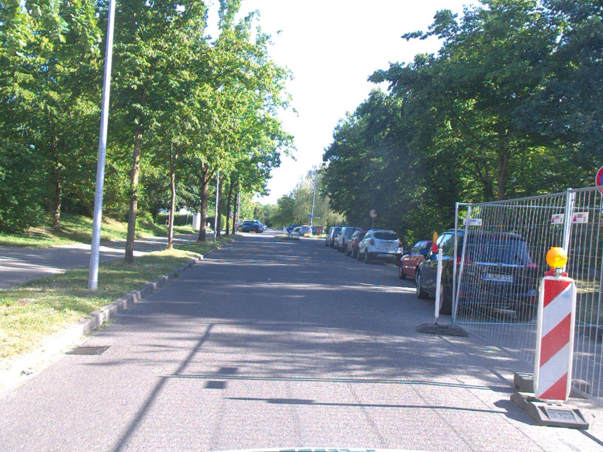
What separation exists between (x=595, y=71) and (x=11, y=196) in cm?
2348

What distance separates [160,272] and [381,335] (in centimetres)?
942

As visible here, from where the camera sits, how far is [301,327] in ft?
31.1

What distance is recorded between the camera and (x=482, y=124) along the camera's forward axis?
70.9 feet

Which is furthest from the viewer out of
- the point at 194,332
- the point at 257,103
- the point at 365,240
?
the point at 257,103

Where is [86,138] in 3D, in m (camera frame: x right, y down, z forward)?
(-11.66, -4.56, 32.90)

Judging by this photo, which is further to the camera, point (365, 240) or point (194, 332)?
point (365, 240)

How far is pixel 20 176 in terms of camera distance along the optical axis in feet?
89.5

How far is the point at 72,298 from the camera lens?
10.2 meters

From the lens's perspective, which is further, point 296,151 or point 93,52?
point 296,151

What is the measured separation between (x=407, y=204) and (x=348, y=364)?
87.0ft

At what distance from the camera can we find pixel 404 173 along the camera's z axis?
33295mm

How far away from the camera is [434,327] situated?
9536 millimetres

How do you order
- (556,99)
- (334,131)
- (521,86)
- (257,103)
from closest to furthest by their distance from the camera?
(556,99)
(521,86)
(257,103)
(334,131)

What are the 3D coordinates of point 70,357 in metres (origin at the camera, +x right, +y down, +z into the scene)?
(-2.69, 1.46, 7.06)

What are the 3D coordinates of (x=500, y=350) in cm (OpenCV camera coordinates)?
(273, 163, 839)

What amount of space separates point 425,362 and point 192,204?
57.3 m

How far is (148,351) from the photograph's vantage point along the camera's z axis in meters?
7.40

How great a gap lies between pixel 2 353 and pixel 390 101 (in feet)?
83.4

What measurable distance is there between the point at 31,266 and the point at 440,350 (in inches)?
495

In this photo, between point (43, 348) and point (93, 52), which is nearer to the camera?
point (43, 348)

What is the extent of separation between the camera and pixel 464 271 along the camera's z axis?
9607 mm

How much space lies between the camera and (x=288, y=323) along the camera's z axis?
32.3ft
